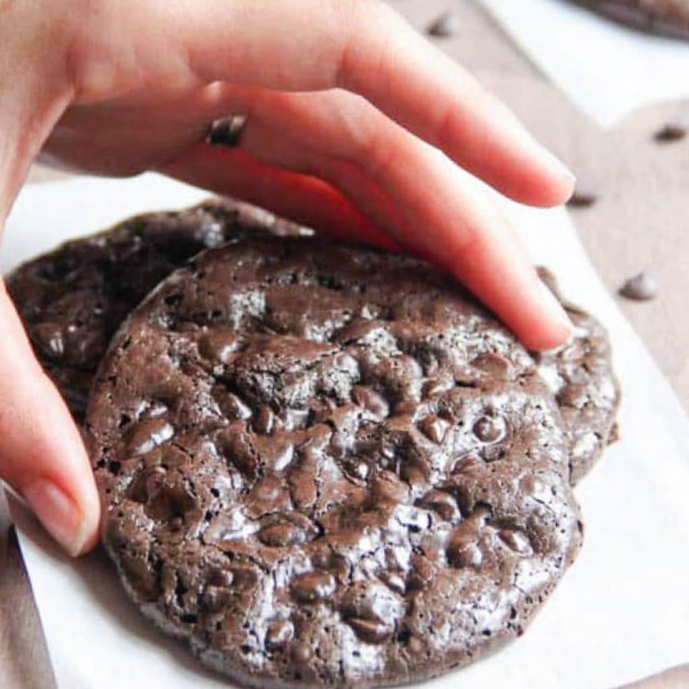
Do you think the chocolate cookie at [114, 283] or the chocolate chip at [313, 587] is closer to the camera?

The chocolate chip

